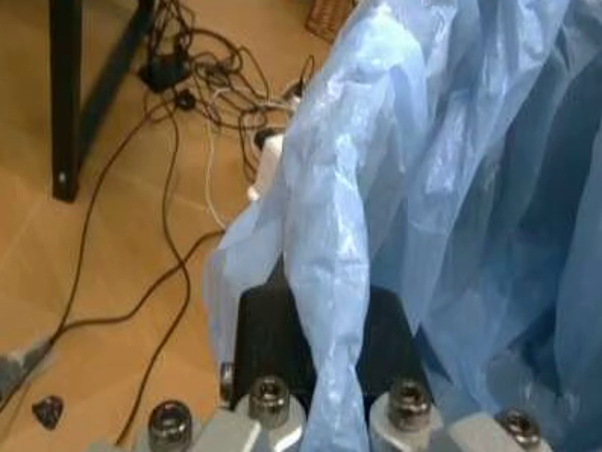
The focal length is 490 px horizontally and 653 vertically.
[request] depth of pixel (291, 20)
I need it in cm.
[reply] 217.2 centimeters
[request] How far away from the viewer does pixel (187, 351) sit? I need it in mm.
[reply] 1063 millimeters
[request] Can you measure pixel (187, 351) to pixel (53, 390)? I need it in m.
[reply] 0.276 meters
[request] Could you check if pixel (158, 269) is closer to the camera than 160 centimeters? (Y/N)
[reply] Y
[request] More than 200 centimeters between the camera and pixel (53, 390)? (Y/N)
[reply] N
